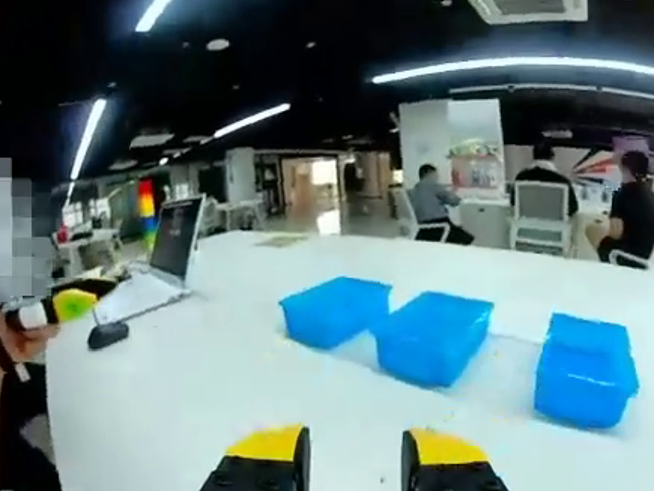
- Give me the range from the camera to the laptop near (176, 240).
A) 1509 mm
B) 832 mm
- B
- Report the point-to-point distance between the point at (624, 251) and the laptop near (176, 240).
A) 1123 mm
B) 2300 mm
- B
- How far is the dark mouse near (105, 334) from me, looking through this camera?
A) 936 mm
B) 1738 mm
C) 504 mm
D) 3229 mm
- C
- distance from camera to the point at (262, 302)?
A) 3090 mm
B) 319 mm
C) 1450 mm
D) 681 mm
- D
